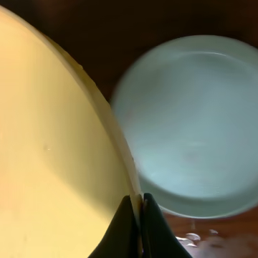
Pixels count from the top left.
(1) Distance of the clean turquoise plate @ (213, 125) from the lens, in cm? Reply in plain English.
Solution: Along the camera's viewing axis, the clean turquoise plate @ (213, 125) is 24.5 cm out.
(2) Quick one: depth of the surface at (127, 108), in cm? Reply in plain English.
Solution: The distance between the lens and the surface at (127, 108) is 26.3 cm.
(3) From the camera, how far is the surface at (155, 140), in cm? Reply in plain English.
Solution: From where the picture was taken, the surface at (155, 140) is about 25.8 cm away.
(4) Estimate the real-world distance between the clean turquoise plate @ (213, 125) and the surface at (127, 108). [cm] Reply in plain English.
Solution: The estimated distance from the surface at (127, 108) to the clean turquoise plate @ (213, 125) is 9.4 cm.
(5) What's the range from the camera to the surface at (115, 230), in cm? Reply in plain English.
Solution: The surface at (115, 230) lies at roughly 6.6 cm from the camera.
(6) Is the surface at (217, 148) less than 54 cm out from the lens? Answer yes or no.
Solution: yes
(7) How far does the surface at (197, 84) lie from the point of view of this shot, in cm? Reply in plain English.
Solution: The distance from the camera to the surface at (197, 84) is 24.6 cm.
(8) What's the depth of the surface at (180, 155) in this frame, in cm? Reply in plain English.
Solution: Judging by eye, the surface at (180, 155) is 25.3 cm from the camera.
